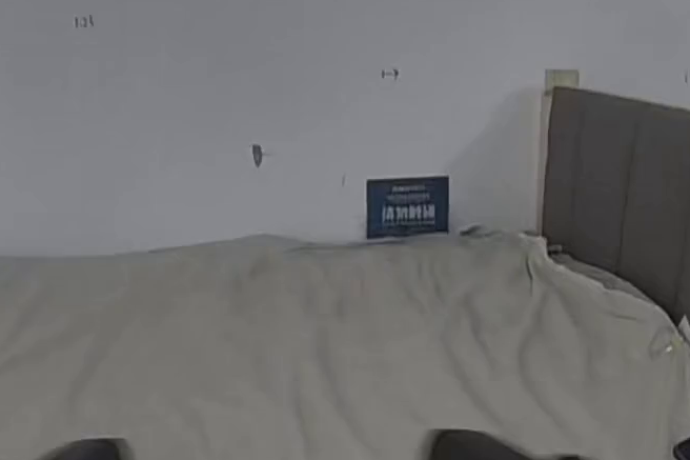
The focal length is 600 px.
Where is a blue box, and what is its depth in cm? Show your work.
Position in the image: (399, 204)
Opposite edges: (367, 209), (447, 205)
Span in the image = sqrt((447 - 367)^2 + (209 - 205)^2) = 80 px
Real span ≈ 17.4 cm
Depth = focal length * real span / span in the image = 600 * 17.4 / 80 = 130.5 cm
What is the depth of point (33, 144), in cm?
117.8
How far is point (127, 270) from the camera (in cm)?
106.8
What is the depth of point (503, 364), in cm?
67.4
